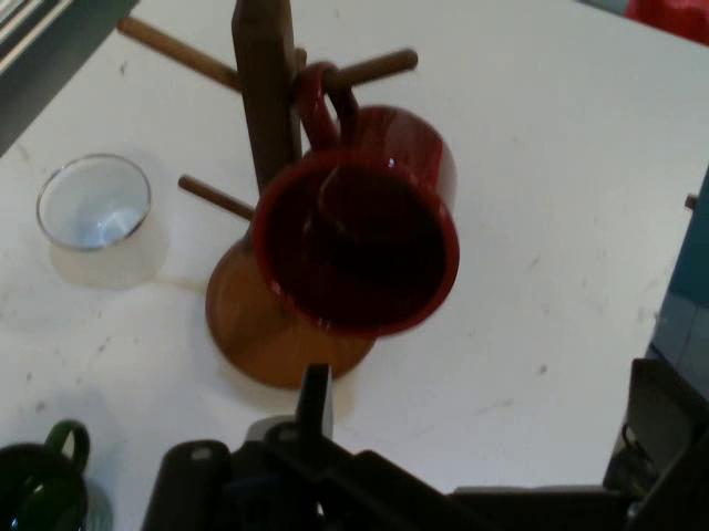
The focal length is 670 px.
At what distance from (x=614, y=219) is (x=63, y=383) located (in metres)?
0.491

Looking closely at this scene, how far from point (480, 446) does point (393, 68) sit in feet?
1.077

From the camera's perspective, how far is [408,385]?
0.538 metres

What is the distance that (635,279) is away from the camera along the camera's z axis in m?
0.580

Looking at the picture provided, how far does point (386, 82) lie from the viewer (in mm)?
684

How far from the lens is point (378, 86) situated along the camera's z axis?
682 millimetres

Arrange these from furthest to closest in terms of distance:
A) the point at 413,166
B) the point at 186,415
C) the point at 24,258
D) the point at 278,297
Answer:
the point at 24,258 > the point at 186,415 > the point at 278,297 > the point at 413,166

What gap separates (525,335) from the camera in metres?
0.557

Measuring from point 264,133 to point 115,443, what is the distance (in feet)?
1.014

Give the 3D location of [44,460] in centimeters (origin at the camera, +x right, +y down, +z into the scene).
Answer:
(-20.8, 13.2, 45.3)

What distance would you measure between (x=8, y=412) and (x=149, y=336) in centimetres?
11.9

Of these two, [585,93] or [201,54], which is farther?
[585,93]

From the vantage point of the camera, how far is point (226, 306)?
55.2 centimetres

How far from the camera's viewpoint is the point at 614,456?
1.713 feet

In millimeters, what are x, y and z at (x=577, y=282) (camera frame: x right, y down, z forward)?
(191, 15, 578)

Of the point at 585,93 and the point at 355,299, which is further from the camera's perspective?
the point at 585,93

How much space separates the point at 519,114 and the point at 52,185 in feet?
1.410

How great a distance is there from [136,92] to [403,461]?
449 millimetres

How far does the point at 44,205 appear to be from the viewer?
0.537 metres

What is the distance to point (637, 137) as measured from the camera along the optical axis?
64.9 centimetres

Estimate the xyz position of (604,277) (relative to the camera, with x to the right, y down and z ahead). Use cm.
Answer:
(21.5, 1.1, 58.1)

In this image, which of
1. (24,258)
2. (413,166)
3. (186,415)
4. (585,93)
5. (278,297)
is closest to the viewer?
(413,166)

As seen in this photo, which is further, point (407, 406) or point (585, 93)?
point (585, 93)
